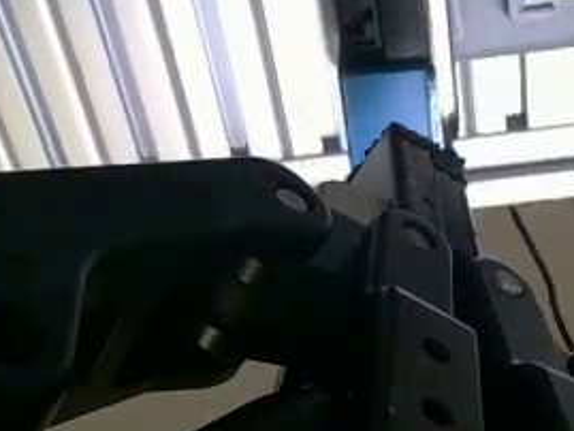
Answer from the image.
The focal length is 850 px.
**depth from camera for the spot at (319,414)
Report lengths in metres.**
Its depth is about 0.087 m.

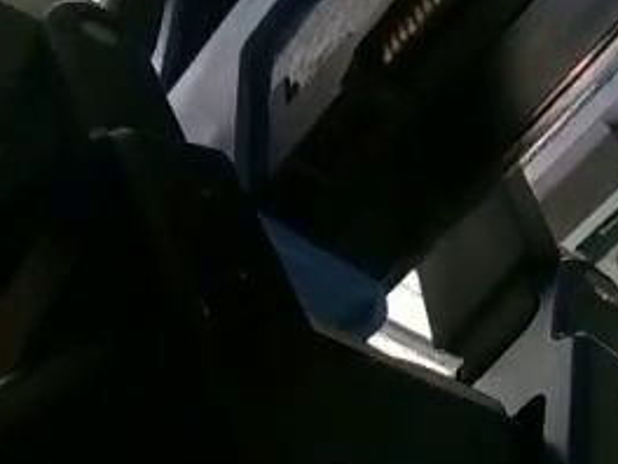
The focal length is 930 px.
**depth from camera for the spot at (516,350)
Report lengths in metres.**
Its depth is about 0.117 m.

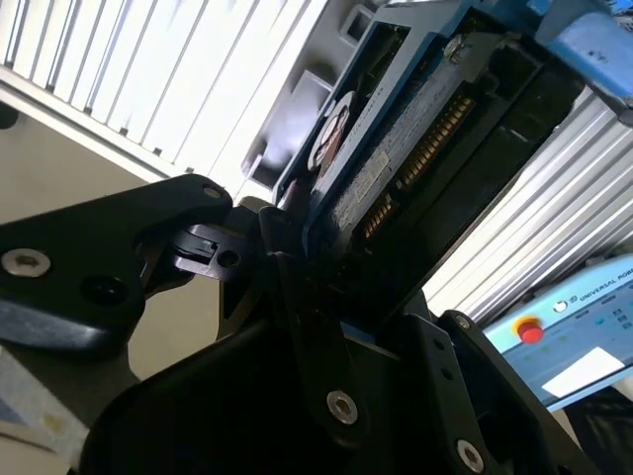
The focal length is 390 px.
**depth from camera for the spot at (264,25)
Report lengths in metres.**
Its depth is about 0.373 m.

